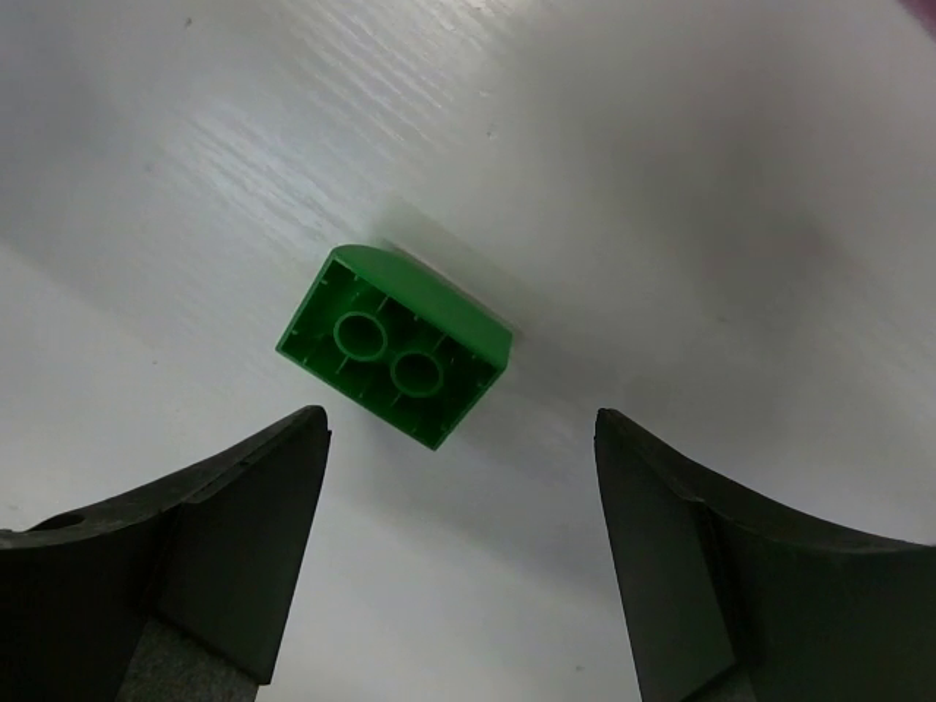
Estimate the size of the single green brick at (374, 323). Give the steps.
True size ~ 4.7 cm
Endpoints: (313, 284), (485, 394)
Size in the image = sqrt((485 - 313)**2 + (394 - 284)**2) = 204 px
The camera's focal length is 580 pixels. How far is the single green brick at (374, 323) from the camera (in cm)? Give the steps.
Depth = focal length * true size / size in the image = 580 * 4.7 / 204 = 13.4 cm
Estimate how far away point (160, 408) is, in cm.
18.0
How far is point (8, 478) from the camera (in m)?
0.204
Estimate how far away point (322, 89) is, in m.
0.130
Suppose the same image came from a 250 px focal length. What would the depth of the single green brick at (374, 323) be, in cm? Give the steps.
Depth = focal length * true size / size in the image = 250 * 4.7 / 204 = 5.8 cm
